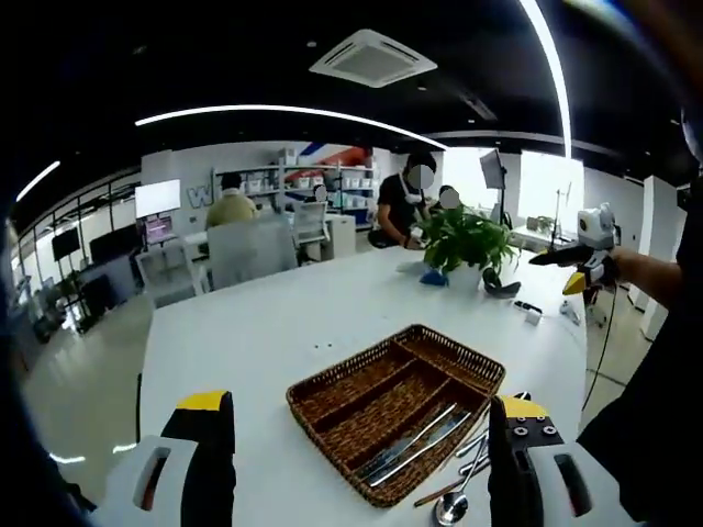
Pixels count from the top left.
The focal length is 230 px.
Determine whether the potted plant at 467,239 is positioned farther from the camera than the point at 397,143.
Nope.
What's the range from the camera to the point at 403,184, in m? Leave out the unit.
1.550
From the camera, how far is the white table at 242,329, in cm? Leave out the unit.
59.6
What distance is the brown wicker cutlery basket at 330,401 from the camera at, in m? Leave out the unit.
0.386
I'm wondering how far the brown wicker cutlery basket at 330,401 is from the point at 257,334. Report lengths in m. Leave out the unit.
0.315
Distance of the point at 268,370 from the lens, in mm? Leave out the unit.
460
